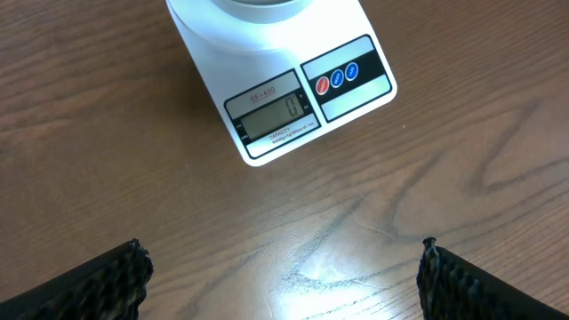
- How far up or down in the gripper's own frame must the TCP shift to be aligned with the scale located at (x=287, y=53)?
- up by 1.8 inches
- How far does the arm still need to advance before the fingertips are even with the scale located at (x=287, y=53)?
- 7.5 inches
